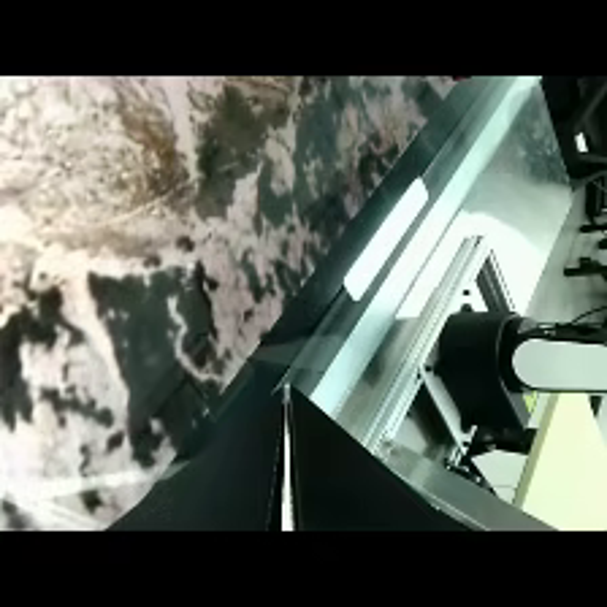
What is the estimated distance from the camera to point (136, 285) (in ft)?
1.538

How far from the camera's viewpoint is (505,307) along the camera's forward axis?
906 millimetres

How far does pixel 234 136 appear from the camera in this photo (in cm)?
53.9

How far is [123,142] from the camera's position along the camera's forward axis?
0.458 m

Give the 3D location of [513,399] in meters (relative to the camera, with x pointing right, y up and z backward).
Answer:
(0.256, -0.096, -0.723)

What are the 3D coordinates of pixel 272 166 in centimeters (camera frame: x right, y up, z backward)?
(-0.9, 13.0, -57.5)

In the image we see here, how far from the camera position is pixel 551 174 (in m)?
1.051

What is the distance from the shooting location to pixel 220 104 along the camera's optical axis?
1.729ft

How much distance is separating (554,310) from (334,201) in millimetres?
2388

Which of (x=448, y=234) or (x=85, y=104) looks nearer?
(x=85, y=104)

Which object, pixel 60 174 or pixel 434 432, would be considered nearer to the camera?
pixel 60 174

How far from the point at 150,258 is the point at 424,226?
15.36 inches

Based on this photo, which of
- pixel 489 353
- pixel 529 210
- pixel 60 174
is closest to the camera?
pixel 60 174

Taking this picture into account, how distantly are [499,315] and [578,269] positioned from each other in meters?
2.394

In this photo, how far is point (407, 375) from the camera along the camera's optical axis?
70.7 cm

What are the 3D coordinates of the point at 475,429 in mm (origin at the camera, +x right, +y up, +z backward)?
(238, -143, -805)

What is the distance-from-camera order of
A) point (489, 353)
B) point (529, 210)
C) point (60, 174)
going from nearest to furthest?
1. point (60, 174)
2. point (489, 353)
3. point (529, 210)

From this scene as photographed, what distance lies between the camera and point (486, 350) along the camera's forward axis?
2.304ft

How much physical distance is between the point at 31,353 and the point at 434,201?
531 millimetres

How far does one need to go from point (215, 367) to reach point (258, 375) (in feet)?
0.182

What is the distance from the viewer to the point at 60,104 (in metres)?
0.421

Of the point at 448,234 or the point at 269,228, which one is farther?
the point at 448,234

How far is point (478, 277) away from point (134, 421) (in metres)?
0.555
